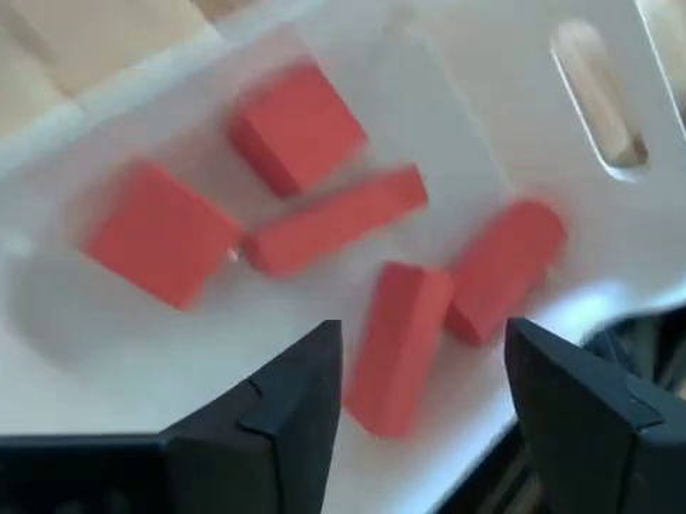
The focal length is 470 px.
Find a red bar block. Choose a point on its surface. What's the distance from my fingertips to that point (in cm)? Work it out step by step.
Where the fingertips would meet: at (430, 336), depth ≈ 10.9 cm
Red bar block: at (498, 271), depth ≈ 18.9 cm
Ahead = object depth - fingertip depth = 18.9 - 10.9 = 8.0 cm
Right of the fingertips ≈ 3.6 cm
Down from the fingertips ≈ -1.2 cm
Total distance = sqrt(ahead^2 + right^2 + down^2) = sqrt(8.0^2 + 3.6^2 + (-1.2)^2) = 8.9 cm
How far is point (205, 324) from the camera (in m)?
0.165
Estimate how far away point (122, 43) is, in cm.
14.8
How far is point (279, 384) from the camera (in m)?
0.072
